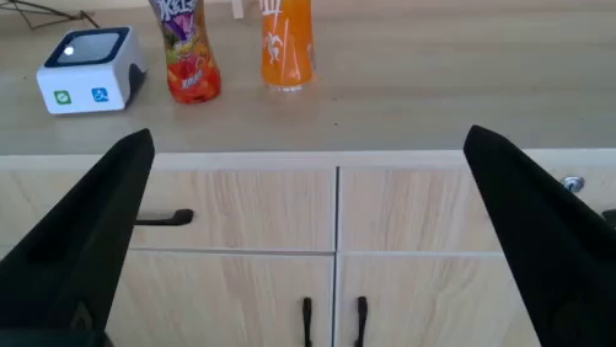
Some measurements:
Question: The orange drink bottle at (284, 19) from the point at (567, 124), distance? A rough figure will do.
Answer: 31 centimeters

Question: depth from camera for the orange drink bottle at (284, 19)
A rough figure will do.
Answer: 41 centimeters

Question: need distance the purple cap at (181, 22) to the point at (315, 284)
A rough figure will do.
Answer: 37 centimeters

Question: Compare the depth of the point at (326, 110) and the point at (428, 147); which is closer to the camera?
Answer: the point at (428, 147)

